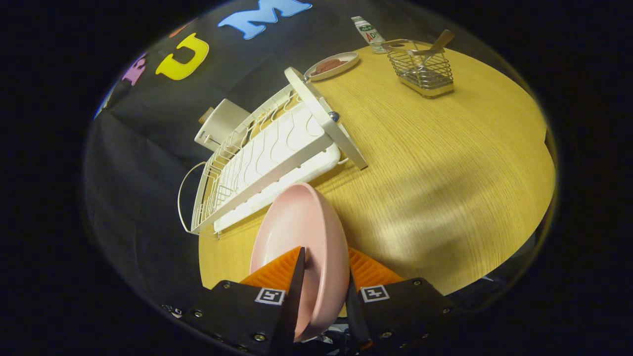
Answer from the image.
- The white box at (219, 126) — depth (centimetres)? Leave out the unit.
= 38.4
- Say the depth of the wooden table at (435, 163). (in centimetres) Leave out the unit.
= 13.3
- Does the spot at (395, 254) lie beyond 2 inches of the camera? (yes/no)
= Yes.
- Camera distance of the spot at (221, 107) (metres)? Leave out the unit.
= 0.403
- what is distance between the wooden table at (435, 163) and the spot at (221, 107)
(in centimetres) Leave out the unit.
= 58.6
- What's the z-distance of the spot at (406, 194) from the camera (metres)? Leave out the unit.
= 0.140
